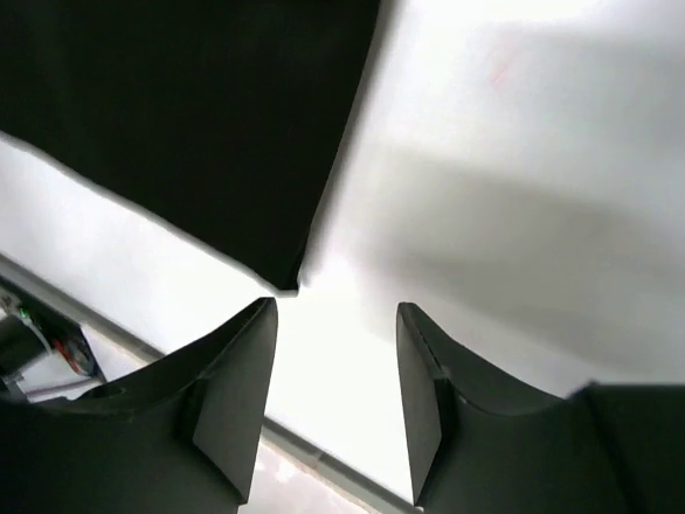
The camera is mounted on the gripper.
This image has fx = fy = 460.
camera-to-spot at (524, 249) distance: 16 cm
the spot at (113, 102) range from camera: 24 cm
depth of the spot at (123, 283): 37 cm
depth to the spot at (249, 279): 27 cm
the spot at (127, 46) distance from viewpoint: 21 cm
